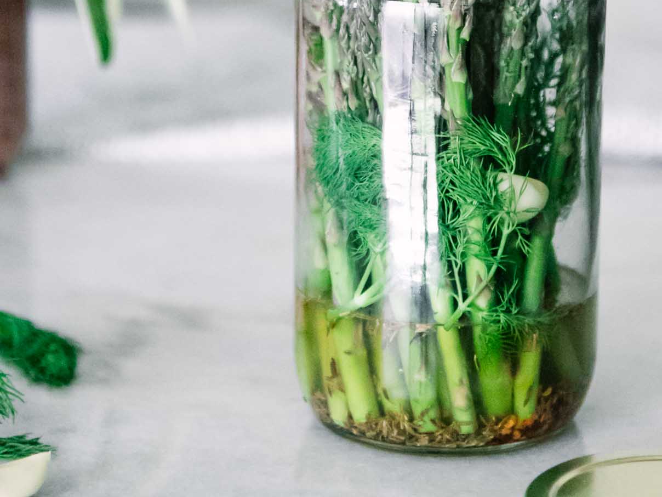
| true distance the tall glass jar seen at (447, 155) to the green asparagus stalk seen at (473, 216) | 0.019 m |
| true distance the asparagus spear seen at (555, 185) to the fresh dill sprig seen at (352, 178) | 0.061 m |
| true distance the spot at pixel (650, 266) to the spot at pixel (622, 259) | 0.013 m |
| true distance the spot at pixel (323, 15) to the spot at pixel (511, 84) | 0.065 m |
